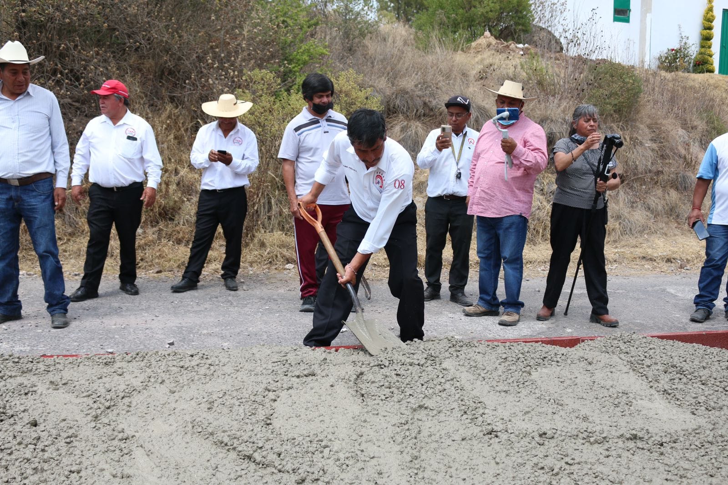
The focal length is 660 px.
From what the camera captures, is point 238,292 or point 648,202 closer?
point 238,292

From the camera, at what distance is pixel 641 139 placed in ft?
37.3

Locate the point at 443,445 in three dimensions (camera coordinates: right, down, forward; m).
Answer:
(0.37, 0.95, 3.11)

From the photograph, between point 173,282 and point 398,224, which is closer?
point 398,224

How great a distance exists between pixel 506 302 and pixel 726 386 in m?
2.10

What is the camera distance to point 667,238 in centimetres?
959

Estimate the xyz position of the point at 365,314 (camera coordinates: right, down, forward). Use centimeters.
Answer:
(1, 63, 580)

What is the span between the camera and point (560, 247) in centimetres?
556

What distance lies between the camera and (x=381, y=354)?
3900mm

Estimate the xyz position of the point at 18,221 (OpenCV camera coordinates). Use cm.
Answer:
(-271, -16, 520)

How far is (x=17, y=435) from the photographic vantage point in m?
3.08

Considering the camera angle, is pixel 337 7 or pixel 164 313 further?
pixel 337 7

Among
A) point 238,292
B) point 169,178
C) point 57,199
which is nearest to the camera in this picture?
point 57,199

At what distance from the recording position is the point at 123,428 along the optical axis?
10.4 ft

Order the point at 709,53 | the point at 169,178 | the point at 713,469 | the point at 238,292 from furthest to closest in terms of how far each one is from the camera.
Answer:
the point at 709,53 → the point at 169,178 → the point at 238,292 → the point at 713,469

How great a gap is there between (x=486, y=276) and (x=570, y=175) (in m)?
1.09

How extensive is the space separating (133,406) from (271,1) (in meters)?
9.59

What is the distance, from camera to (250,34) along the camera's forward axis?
10367 millimetres

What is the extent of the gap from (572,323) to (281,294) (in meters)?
2.71

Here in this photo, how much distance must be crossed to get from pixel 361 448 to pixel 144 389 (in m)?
1.27

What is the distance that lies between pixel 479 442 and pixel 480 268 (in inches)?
108

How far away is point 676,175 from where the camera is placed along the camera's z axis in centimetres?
1110

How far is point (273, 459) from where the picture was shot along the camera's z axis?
2953 millimetres
